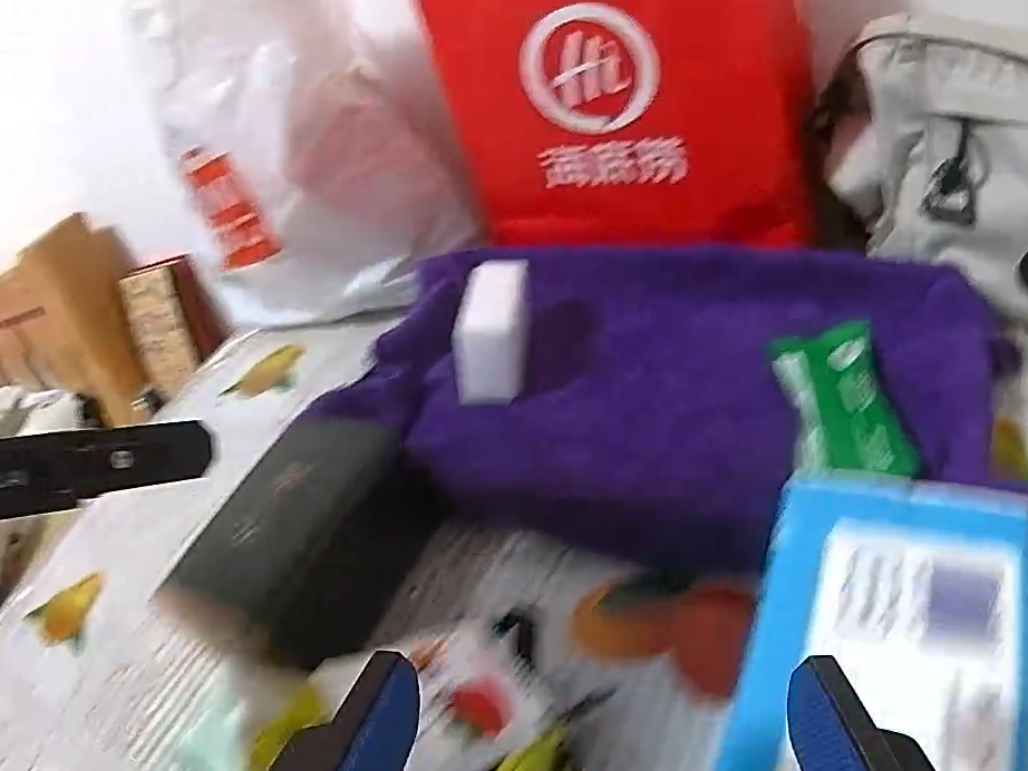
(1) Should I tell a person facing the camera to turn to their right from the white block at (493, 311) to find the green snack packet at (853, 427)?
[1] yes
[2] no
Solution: 2
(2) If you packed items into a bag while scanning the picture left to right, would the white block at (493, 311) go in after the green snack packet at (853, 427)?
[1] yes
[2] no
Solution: 2
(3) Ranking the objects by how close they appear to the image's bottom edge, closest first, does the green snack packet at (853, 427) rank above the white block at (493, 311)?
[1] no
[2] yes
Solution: 2
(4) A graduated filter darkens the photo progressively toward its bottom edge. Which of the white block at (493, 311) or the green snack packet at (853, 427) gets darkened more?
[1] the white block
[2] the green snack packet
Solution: 2
